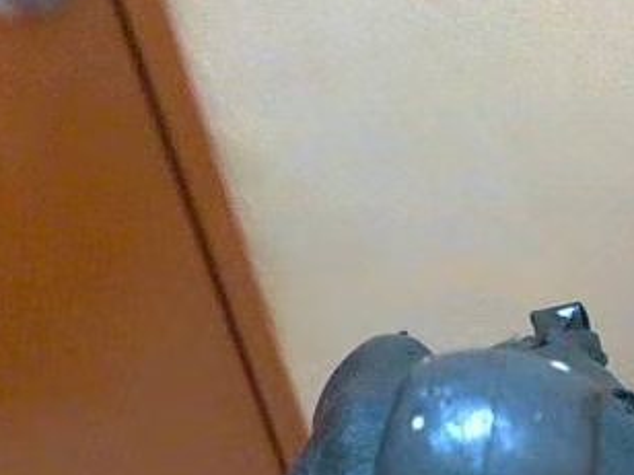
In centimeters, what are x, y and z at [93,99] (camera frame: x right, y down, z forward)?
(-15.8, -9.7, 63.3)

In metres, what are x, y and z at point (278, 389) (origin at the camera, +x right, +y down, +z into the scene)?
(-0.033, 0.136, 0.740)

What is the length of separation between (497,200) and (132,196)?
0.280 metres

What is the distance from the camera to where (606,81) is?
0.569 meters

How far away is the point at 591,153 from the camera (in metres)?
0.591

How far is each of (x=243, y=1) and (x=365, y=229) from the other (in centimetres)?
18.7

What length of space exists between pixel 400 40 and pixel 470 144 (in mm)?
89

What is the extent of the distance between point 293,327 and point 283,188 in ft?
0.427

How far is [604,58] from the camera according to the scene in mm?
563

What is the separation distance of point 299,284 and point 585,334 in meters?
0.600

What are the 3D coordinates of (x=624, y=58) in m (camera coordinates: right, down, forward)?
(0.210, -0.122, 0.561)

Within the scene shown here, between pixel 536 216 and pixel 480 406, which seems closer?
pixel 480 406

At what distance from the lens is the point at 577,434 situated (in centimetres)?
6.0

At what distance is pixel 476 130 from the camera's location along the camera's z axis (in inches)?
23.66

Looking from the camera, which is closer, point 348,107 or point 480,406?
point 480,406

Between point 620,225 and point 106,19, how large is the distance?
0.395 m

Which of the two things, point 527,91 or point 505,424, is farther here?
point 527,91

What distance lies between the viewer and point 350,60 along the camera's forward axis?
59.9cm

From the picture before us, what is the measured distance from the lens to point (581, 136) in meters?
0.587

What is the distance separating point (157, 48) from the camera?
61.2 centimetres

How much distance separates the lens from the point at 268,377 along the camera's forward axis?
73.4 centimetres
